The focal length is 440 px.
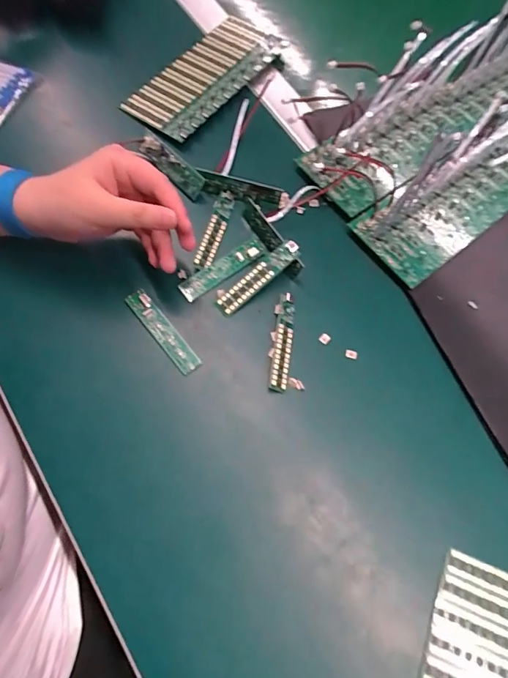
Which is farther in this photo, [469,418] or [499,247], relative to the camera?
[499,247]

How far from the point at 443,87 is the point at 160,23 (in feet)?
1.084

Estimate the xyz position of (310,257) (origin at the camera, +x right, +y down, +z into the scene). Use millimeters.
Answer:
(52, -75, 408)

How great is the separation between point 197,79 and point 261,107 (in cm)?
7.5

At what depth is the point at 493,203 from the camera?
43.6 centimetres

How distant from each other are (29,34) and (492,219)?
560 millimetres

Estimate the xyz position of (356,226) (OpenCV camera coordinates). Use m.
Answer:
(0.095, -0.104, 0.412)

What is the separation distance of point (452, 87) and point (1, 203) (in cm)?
46.6

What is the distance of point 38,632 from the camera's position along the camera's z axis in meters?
0.367

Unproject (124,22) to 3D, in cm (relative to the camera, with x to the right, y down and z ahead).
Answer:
(-14.5, -35.3, 49.3)

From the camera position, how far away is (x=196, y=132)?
45.1 centimetres

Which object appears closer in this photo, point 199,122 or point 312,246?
point 312,246

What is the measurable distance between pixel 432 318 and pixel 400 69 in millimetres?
219

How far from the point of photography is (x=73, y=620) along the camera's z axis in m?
0.394

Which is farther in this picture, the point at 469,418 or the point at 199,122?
the point at 199,122

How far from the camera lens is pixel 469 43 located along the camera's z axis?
1.365 ft

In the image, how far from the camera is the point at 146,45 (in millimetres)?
489

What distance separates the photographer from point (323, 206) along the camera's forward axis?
1.431ft

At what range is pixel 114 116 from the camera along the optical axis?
0.471m

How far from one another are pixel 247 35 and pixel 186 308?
13.90 inches

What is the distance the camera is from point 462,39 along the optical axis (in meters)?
0.401
